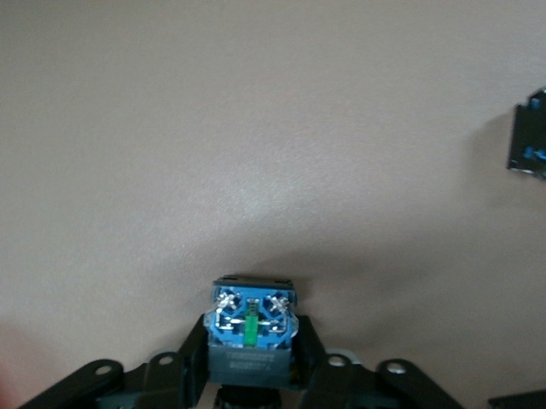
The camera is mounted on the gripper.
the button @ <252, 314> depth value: 132 mm
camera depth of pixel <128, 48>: 169 mm
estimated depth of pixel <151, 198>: 163 mm
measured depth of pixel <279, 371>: 130 mm
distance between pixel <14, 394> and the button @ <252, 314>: 129 mm
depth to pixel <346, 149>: 160 mm
